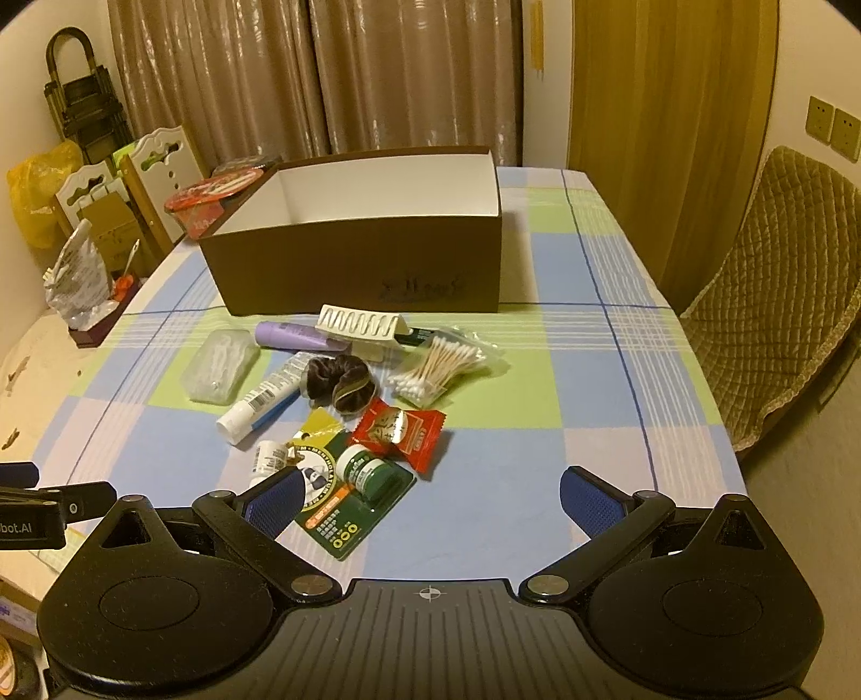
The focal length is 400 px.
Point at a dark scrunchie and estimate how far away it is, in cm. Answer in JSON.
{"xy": [342, 380], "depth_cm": 34.0}
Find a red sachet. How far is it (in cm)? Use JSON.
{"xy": [387, 426], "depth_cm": 30.8}
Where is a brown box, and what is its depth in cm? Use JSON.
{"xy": [375, 229], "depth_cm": 37.1}
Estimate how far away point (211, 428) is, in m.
0.35
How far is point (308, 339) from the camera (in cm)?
39.9
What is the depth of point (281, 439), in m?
0.34
